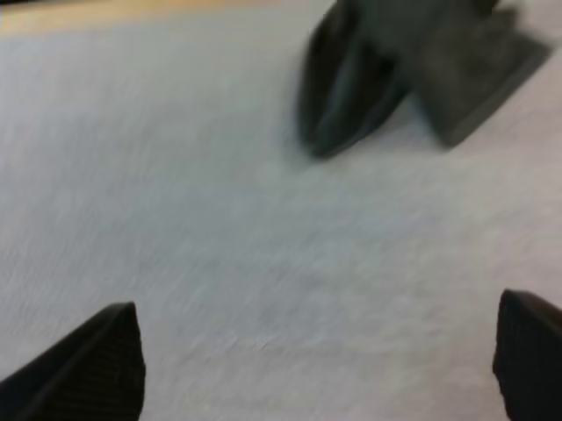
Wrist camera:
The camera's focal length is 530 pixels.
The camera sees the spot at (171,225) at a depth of 49.5 cm.
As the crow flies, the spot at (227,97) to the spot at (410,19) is 20.0 cm.
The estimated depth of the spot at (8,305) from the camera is 50.5 cm.
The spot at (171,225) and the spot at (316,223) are 13.8 cm apart.
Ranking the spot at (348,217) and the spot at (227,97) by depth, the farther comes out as the spot at (227,97).
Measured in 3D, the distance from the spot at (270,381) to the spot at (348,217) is 14.6 cm.
